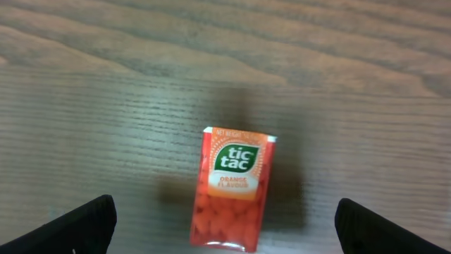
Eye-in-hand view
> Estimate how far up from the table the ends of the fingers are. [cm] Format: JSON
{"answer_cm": 3.1}
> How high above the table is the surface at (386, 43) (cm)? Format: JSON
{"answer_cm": 0.0}
